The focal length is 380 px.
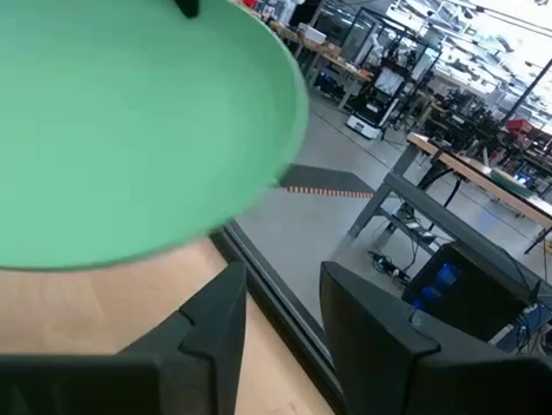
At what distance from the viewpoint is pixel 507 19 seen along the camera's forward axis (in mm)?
4747

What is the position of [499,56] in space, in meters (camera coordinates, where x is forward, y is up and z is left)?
(4.808, 1.809, -2.660)

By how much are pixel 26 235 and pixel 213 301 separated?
5.80 inches

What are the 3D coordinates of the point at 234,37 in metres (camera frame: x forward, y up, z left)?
(0.280, 0.125, 0.031)

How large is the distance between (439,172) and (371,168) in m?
1.731

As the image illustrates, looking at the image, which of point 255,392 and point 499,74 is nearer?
point 255,392

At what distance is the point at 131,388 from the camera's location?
0.034 metres

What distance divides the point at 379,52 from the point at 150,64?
18.040 feet

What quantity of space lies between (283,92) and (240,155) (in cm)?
5.1

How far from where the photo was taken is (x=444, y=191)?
3208mm

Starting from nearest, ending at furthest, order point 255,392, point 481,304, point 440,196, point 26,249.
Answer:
1. point 26,249
2. point 255,392
3. point 481,304
4. point 440,196

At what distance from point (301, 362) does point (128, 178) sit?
24.5 centimetres

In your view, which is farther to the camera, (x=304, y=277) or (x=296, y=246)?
(x=296, y=246)

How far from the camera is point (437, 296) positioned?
225.4 centimetres

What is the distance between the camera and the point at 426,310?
2295 millimetres

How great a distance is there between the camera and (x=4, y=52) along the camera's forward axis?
0.771ft

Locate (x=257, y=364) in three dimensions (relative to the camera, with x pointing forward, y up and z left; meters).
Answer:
(0.337, -0.140, 0.017)

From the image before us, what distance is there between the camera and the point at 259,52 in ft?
0.886

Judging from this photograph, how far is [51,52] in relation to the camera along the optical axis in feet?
0.809

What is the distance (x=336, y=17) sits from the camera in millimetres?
5130

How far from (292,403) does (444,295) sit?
2.150 m

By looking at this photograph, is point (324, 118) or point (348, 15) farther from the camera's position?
point (324, 118)

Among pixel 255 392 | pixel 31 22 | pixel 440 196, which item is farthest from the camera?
pixel 440 196
